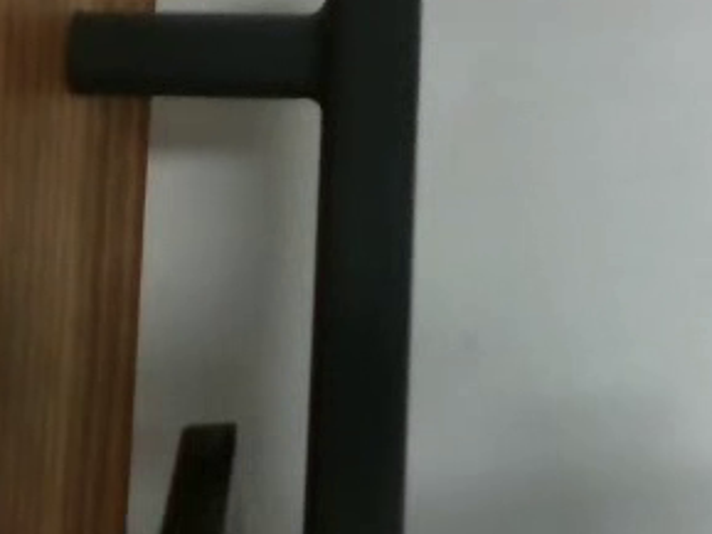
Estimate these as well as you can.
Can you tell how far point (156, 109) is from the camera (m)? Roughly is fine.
0.29 metres.
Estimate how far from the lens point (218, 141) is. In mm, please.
I'd estimate 290 millimetres.
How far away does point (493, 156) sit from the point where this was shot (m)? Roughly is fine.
0.29 metres from the camera.
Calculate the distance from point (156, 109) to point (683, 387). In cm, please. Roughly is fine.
Around 11 centimetres.
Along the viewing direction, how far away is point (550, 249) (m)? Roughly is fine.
0.28 metres from the camera.
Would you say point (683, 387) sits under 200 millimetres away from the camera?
No.
